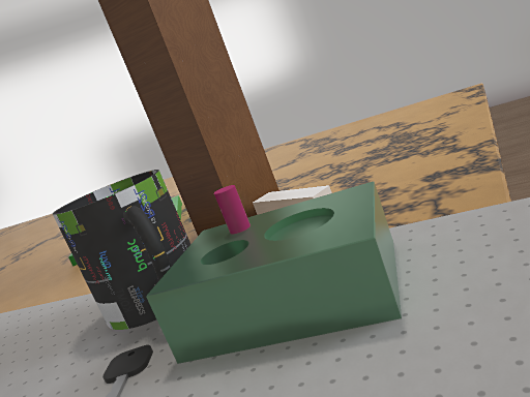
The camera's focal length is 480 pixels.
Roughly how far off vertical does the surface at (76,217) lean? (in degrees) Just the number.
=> 0
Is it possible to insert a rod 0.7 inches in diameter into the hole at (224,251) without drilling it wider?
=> Yes.
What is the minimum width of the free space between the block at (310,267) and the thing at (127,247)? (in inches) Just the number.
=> 0.3
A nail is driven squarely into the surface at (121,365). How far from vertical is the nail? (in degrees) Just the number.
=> 0
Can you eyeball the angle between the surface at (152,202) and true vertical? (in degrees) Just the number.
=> 0
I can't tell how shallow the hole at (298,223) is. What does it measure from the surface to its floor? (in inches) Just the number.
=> 0.2
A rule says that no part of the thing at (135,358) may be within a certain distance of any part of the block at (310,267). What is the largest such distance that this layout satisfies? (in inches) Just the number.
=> 0.8
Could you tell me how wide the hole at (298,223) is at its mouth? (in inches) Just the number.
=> 1.6
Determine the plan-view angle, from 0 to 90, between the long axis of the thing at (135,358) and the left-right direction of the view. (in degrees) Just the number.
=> 89
